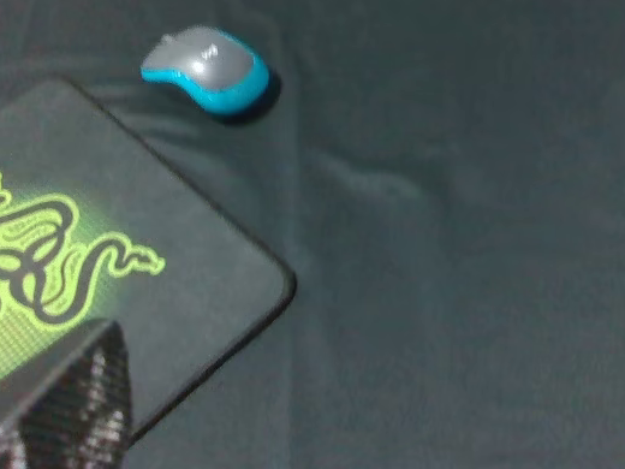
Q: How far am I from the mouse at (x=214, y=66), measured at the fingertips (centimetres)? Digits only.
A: 37.7
